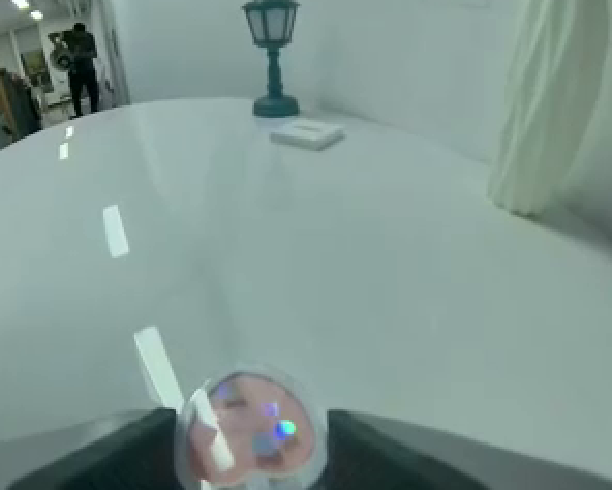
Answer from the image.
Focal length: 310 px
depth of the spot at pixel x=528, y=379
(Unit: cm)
about 13.4 cm

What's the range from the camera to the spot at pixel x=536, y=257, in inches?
about 8.3 in

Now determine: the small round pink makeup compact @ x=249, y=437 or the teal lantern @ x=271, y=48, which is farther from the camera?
the teal lantern

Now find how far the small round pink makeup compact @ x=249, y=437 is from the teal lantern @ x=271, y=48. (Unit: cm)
about 48.2 cm

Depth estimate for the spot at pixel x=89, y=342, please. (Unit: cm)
about 13.2 cm

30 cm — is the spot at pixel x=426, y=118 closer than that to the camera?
no

